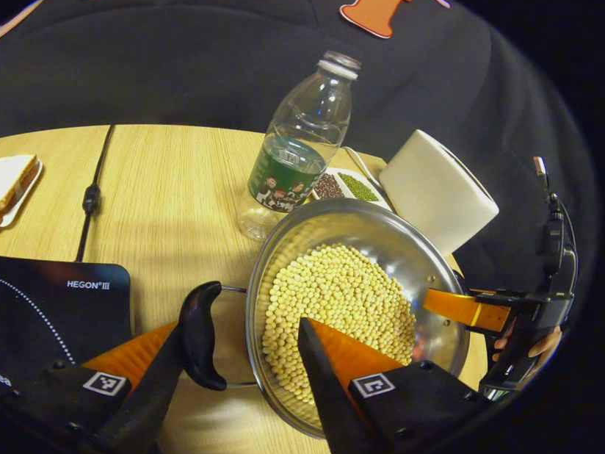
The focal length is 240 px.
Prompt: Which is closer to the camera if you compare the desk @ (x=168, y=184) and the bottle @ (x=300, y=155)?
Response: The bottle.

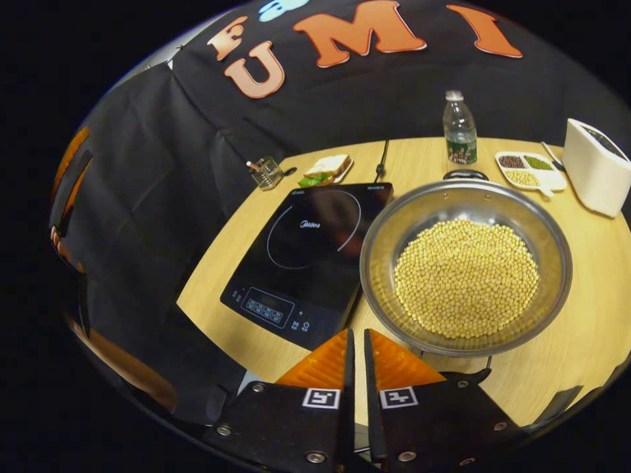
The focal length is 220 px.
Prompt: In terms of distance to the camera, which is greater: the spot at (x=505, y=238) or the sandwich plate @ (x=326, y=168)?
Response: The sandwich plate @ (x=326, y=168).

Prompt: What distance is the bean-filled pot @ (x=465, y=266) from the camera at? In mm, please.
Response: 211 mm.

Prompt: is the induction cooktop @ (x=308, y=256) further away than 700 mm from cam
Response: No.

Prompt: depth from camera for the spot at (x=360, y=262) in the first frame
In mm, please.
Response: 279 mm.

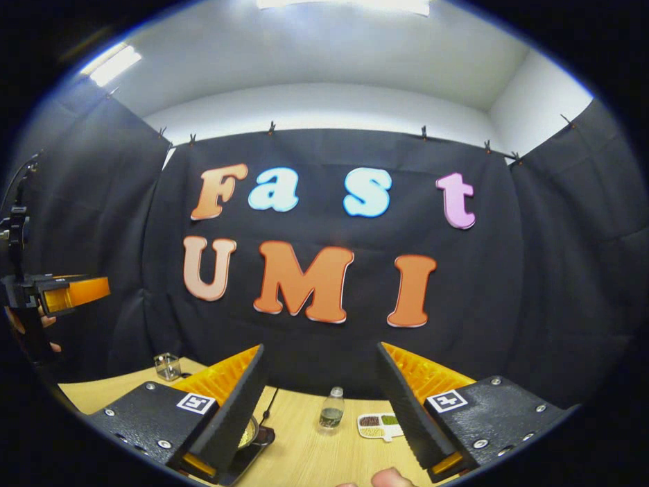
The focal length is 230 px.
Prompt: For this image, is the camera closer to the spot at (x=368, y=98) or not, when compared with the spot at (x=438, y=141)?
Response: No.

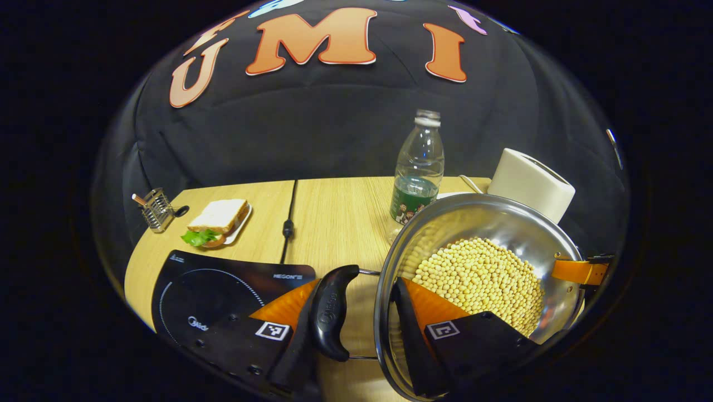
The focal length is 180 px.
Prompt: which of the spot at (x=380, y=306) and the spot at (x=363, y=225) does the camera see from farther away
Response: The spot at (x=363, y=225).

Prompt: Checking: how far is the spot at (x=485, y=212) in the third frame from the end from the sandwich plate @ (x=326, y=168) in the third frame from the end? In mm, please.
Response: 430 mm.

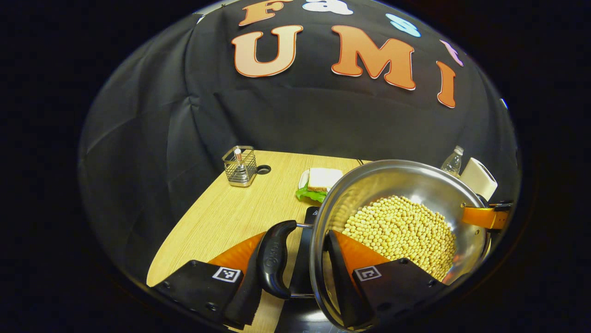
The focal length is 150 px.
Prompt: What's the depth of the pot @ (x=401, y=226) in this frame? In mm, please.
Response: 154 mm.

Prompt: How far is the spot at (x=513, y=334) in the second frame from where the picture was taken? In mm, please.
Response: 112 mm.

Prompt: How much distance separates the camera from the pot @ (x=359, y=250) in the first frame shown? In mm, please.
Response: 286 mm.

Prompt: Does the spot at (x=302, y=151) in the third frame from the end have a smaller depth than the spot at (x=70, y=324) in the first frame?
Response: No.

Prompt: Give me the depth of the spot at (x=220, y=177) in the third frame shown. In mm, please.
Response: 848 mm.

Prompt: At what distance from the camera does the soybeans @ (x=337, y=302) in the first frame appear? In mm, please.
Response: 237 mm.

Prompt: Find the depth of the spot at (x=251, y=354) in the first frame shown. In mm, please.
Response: 112 mm.

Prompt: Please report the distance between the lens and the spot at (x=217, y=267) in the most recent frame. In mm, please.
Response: 62 mm.

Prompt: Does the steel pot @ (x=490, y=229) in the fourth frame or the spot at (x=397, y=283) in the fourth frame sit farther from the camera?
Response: The steel pot @ (x=490, y=229) in the fourth frame.

